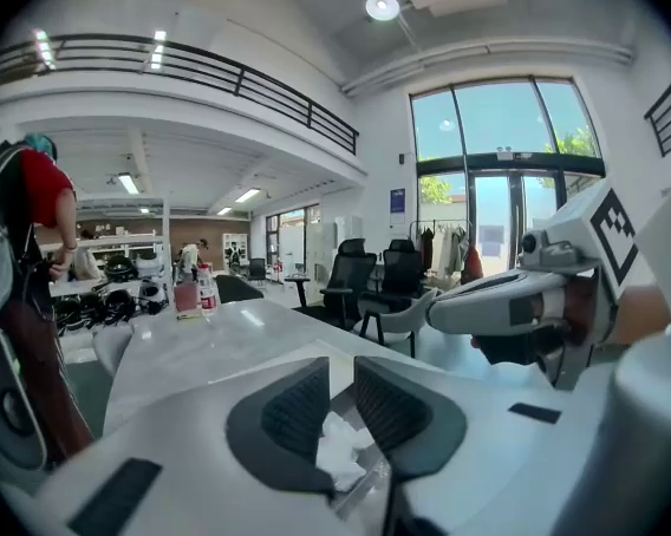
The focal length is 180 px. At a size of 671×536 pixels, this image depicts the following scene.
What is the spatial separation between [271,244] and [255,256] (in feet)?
2.16

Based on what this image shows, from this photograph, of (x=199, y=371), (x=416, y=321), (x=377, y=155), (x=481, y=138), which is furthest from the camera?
(x=377, y=155)

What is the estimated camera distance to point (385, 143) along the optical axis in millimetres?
3178

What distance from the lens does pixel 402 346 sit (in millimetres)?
1814

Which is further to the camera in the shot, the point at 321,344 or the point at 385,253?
the point at 385,253

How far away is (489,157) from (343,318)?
3562mm

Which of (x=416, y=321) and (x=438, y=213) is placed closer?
(x=416, y=321)

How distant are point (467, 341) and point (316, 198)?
14.340 feet

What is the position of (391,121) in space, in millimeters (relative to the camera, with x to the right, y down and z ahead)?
(1150, -3080, 3019)

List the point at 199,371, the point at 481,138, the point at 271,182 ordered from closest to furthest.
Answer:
1. the point at 199,371
2. the point at 481,138
3. the point at 271,182

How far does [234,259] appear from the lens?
4.89 m

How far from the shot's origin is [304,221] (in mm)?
5013

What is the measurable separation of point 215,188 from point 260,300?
429.7 centimetres

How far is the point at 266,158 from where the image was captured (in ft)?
8.04

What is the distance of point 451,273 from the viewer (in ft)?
8.12

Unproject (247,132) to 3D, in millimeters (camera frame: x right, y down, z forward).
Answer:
(-1048, -1613, 1712)

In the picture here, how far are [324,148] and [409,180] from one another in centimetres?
164.5

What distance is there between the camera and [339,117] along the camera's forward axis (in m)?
3.16

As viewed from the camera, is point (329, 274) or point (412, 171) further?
point (329, 274)

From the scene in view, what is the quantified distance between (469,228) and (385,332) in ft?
9.03

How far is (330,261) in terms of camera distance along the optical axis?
3.85m

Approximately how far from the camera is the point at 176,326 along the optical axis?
0.54m

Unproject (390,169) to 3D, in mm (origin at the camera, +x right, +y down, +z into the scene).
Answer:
(1082, -1971, 3206)
